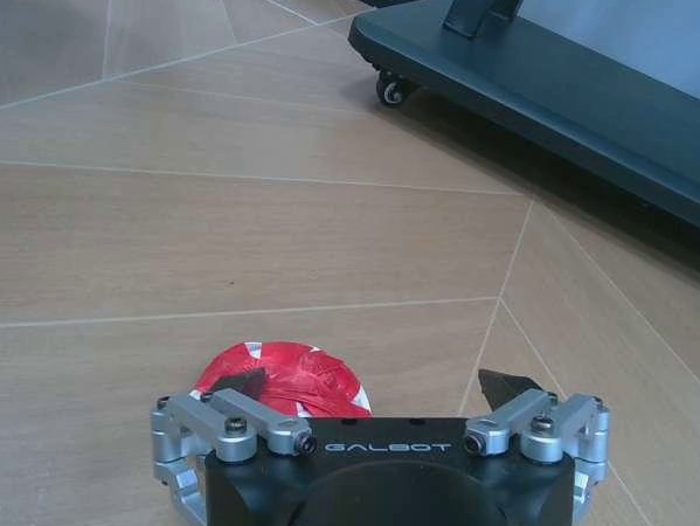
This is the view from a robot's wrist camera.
The point at 456,9 vs the point at 395,217: how much deeper into the scene is the first?
Approx. 0.151 m
What's the spatial distance between the point at 626,388 and the point at 395,217?
Approx. 0.218 m
Give me the direct distance from the point at 650,296 to the point at 484,448.
Approx. 0.389 m
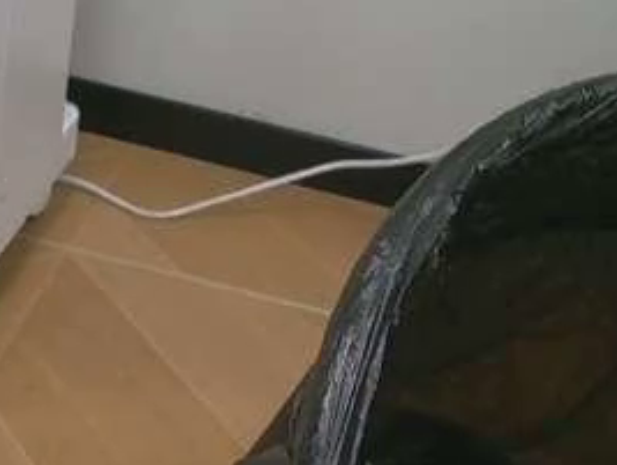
The point at 470,77 vs the point at 21,84: how much deeper into the scene is the first?
Approx. 0.311 m
What's the spatial distance between the point at 234,70 and the point at 398,116?
Approx. 0.178 m
Give me the direct distance from the point at 144,362 to the point at 114,35.
Approx. 0.405 m
